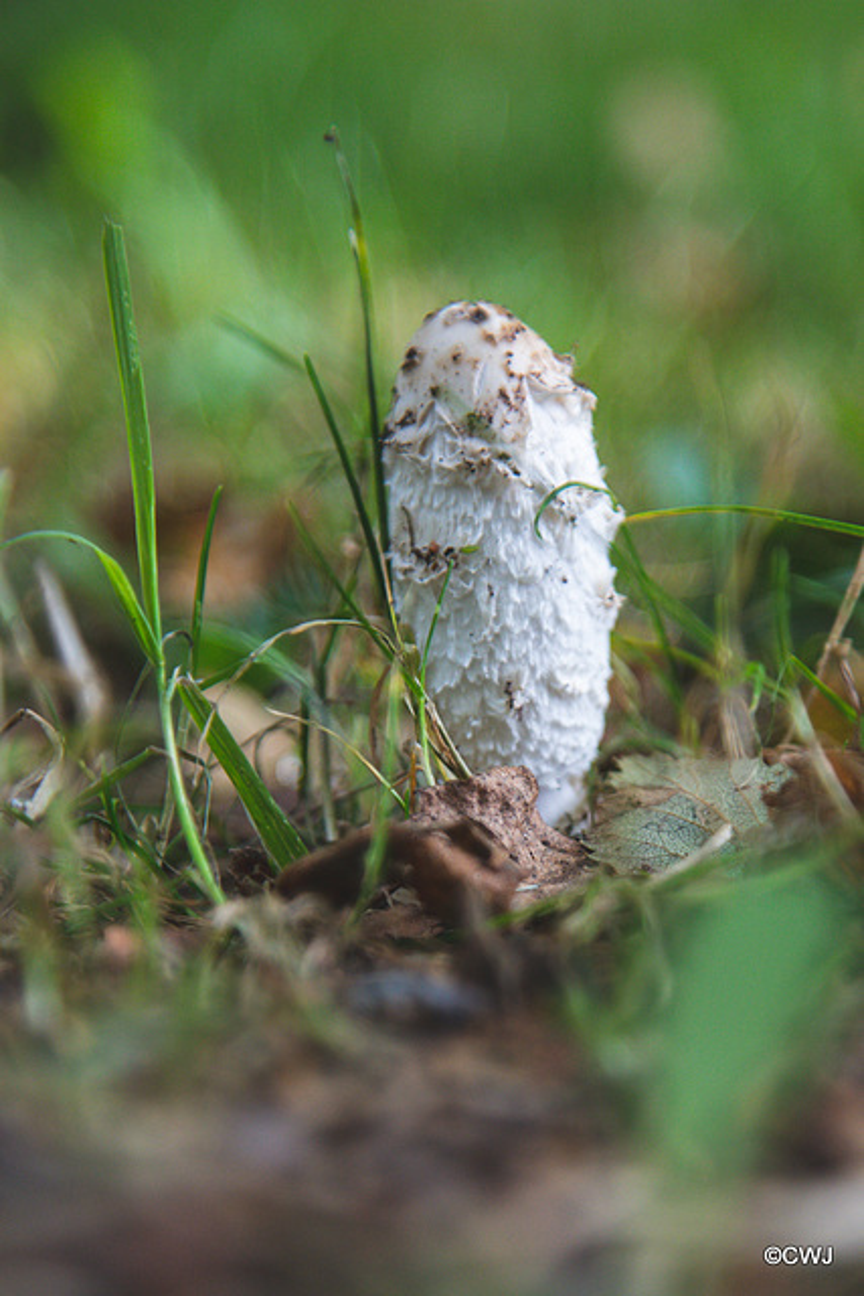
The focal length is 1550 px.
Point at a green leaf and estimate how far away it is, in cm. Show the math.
Position in the image: (678, 808)
Endpoints: (589, 837), (788, 772)
Size in the image = √((788 - 589)² + (837 - 772)²) = 209 px
Real size ≈ 3.7 cm
Distance from the camera = focal length × real size / size in the image = 1550 × 3.7 / 209 = 27.4 cm
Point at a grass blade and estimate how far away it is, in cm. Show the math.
Position in the image: (367, 331)
Endpoints: (334, 128), (387, 549)
Size in the image = √((387 - 334)² + (549 - 128)²) = 424 px
Real size ≈ 7.9 cm
Distance from the camera = focal length × real size / size in the image = 1550 × 7.9 / 424 = 28.9 cm
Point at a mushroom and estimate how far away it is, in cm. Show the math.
Position in the image: (492, 545)
Endpoints: (464, 302), (549, 821)
Size in the image = √((549 - 464)² + (821 - 302)²) = 526 px
Real size ≈ 9.6 cm
Distance from the camera = focal length × real size / size in the image = 1550 × 9.6 / 526 = 28.3 cm
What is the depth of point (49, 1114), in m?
0.197
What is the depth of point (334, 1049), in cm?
20.6
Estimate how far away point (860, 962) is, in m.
0.218
